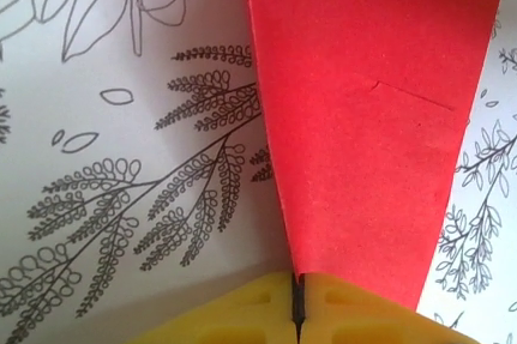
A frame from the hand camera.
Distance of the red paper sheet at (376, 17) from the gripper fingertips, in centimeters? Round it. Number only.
7
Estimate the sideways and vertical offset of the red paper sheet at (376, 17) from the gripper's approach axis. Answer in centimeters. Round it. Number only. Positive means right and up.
(2, 5)
